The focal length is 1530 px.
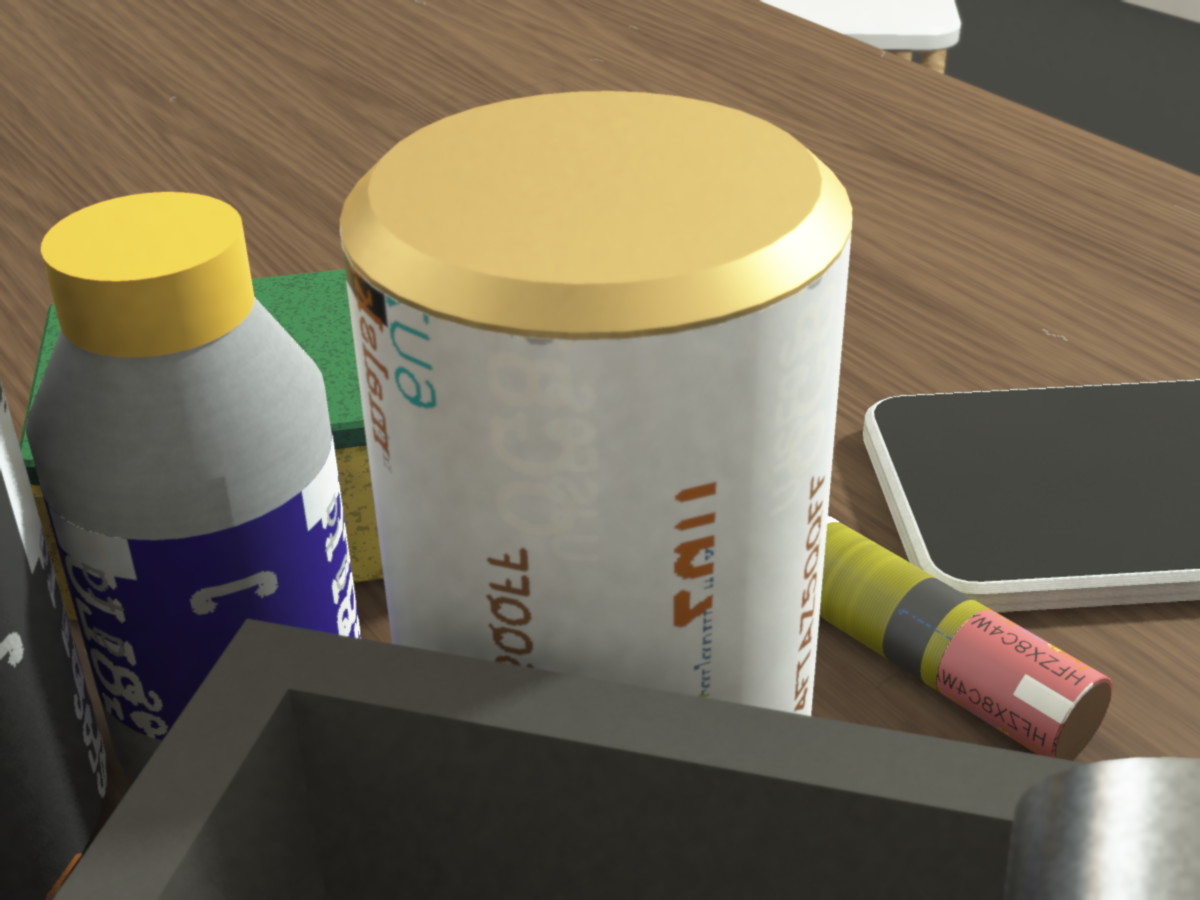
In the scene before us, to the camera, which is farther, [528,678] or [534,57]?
[534,57]

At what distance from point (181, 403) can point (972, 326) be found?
0.238m

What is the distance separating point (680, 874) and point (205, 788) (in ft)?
0.190

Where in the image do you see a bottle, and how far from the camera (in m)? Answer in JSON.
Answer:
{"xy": [179, 457], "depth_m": 0.232}

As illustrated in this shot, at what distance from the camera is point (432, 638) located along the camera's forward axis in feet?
0.690

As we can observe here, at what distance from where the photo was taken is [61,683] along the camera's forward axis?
24.5 centimetres

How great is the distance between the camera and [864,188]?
1.560 ft

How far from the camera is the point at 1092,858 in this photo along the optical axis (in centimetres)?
10.6

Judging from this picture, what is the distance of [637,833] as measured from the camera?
185 mm

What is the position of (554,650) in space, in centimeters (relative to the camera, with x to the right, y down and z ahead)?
(-0.6, 2.6, 20.0)

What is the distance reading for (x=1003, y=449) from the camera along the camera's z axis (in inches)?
13.51

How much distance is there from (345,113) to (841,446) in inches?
10.00

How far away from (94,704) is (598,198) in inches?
6.36

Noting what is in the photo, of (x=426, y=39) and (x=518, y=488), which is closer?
(x=518, y=488)

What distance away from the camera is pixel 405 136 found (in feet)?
1.690

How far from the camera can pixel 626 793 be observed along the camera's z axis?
7.16 inches

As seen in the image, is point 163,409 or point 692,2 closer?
point 163,409

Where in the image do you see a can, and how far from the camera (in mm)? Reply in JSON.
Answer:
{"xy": [603, 389], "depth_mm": 176}

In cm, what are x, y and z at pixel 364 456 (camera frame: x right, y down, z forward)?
(-4.6, 0.1, 30.2)
